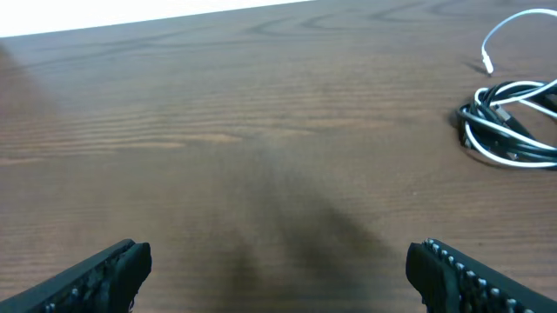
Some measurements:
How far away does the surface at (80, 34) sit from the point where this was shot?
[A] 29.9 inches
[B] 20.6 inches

B

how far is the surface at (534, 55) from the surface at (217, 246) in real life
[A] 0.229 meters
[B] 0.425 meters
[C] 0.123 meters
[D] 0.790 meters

B

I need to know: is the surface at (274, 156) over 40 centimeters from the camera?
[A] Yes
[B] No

B

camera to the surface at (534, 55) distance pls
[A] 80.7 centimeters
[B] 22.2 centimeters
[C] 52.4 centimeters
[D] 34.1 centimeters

D

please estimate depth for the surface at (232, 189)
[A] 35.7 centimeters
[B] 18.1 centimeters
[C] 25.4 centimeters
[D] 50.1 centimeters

C

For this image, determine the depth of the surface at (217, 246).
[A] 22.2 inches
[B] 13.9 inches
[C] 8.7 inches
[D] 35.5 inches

C

